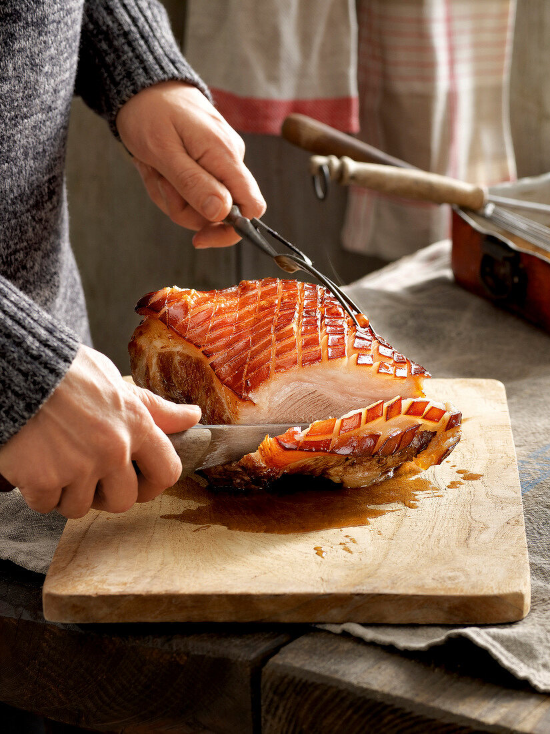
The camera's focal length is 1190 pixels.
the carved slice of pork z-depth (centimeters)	69.6
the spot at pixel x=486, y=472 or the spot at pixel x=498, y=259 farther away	spot at pixel x=498, y=259
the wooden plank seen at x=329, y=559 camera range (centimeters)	64.3
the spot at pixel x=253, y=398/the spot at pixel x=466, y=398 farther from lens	spot at pixel x=466, y=398
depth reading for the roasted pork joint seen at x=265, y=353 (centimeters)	73.1
